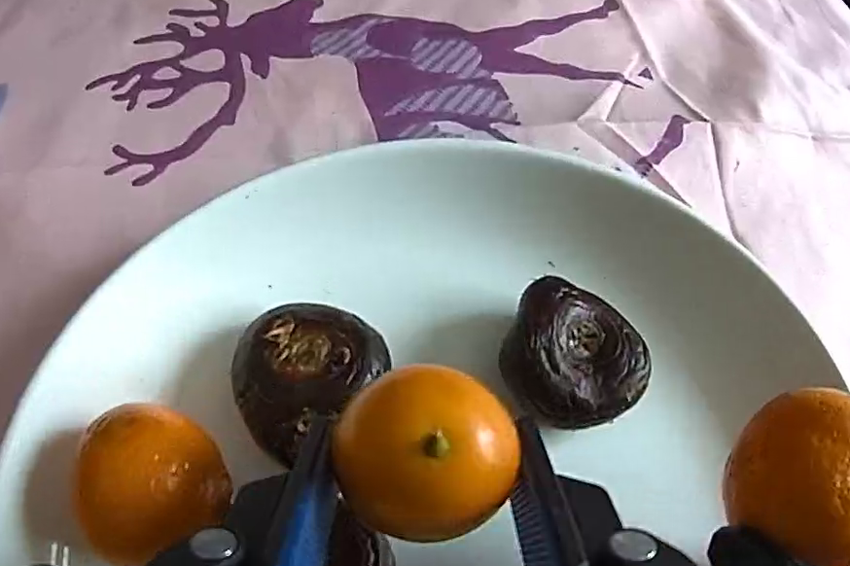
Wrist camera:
<question>Spin the picture half a turn in its own plane. Which side of the small smooth orange at column 428, row 450 is the dark round fruit at column 574, row 358 on then, left or right?</question>
<answer>left</answer>
<question>Rotate the picture 90 degrees clockwise. Does the small smooth orange at column 428, row 450 end up above or below the dark round fruit at column 574, row 358?</question>
<answer>above</answer>
